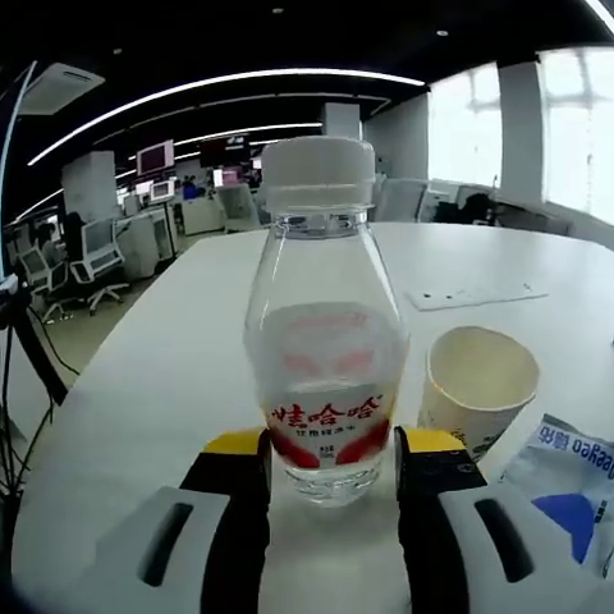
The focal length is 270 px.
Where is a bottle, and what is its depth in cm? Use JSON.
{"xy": [325, 333], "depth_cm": 7.1}
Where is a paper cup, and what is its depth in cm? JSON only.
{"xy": [481, 374], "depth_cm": 15.1}
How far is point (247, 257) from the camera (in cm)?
57.5
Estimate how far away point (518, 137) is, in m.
1.863
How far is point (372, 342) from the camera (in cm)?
7.4
